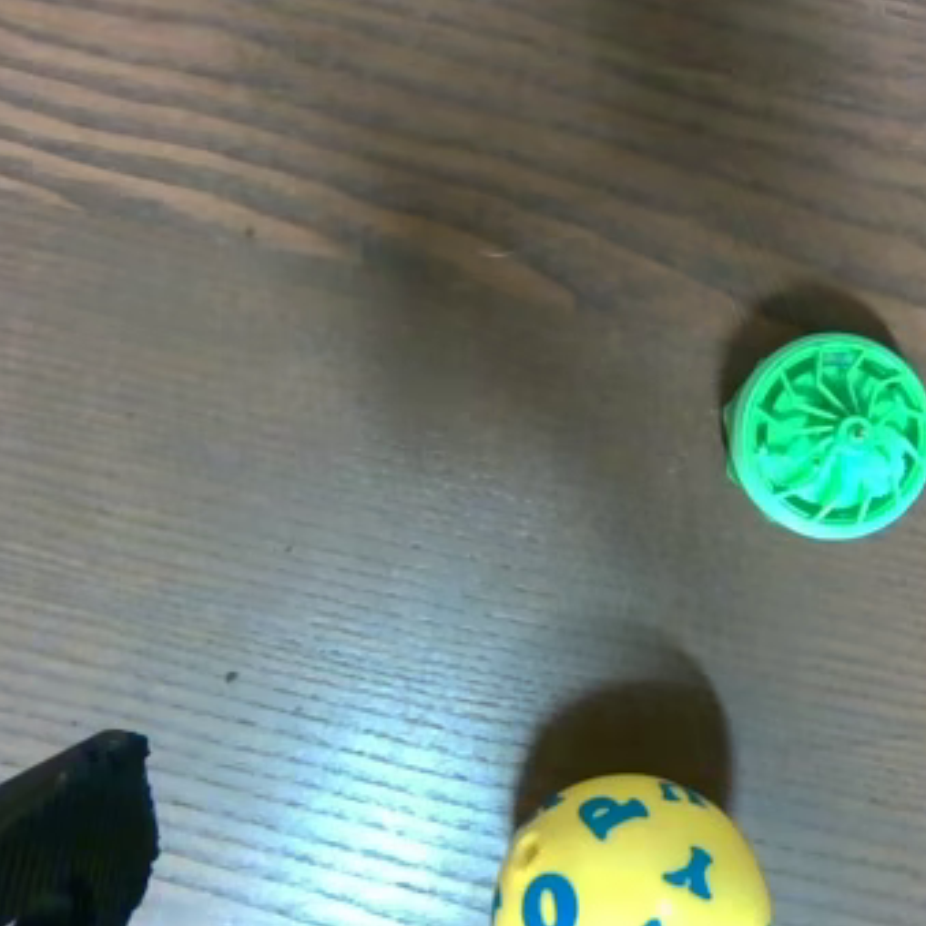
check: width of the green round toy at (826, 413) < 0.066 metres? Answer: Yes
